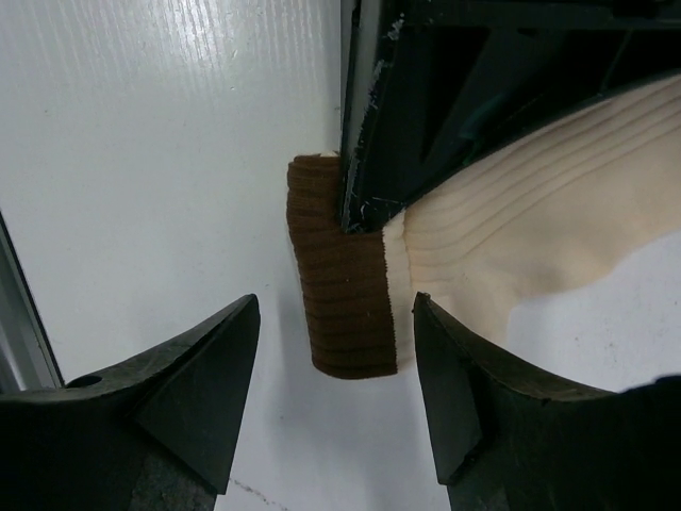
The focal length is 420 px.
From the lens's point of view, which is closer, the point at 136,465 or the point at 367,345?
the point at 136,465

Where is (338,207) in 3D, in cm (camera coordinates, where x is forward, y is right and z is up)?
(14.2, -0.3, 1.6)

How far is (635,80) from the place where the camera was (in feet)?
0.346

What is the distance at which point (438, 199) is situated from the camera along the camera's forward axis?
16.2 cm

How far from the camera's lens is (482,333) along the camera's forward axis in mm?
186

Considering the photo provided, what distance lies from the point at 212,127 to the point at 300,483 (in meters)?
0.172

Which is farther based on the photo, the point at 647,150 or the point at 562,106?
the point at 647,150

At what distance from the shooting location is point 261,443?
199 millimetres

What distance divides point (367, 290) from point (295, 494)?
5.04 inches

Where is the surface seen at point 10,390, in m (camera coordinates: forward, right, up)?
(0.181, -0.149, -0.060)

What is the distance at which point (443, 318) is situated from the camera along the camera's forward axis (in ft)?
0.387

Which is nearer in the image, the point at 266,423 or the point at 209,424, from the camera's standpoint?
the point at 209,424

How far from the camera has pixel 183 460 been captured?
0.084m

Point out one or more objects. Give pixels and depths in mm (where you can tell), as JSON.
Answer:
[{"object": "brown cuff band", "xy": [341, 287]}, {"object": "table", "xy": [160, 160], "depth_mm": 161}]

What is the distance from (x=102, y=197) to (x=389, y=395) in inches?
5.87

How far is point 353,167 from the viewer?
124mm

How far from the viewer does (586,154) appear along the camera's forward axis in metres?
0.167

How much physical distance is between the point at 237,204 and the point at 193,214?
0.018 meters
